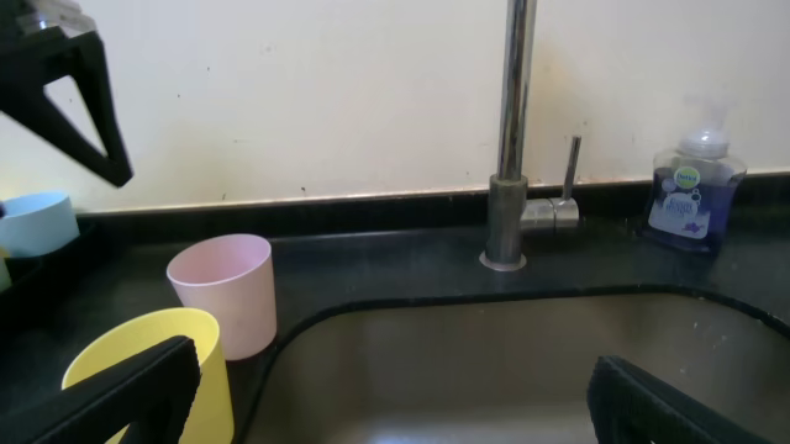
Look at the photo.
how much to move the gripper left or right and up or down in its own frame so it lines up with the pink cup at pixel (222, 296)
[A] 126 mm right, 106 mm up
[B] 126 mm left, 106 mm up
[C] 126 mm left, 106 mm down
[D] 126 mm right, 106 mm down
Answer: C
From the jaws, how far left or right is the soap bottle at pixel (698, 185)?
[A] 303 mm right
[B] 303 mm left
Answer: A
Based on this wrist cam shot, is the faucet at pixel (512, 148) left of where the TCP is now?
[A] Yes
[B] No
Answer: B
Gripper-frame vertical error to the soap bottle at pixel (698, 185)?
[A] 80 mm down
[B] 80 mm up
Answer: A
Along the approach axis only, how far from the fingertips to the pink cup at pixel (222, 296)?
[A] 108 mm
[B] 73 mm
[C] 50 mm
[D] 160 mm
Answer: D
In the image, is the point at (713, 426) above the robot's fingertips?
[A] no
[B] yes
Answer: A
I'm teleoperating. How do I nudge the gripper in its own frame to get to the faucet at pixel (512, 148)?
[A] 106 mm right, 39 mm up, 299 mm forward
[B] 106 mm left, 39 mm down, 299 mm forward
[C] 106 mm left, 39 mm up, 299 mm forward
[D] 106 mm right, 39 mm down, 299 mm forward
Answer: D
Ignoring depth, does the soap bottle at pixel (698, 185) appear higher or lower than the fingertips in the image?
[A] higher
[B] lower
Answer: A
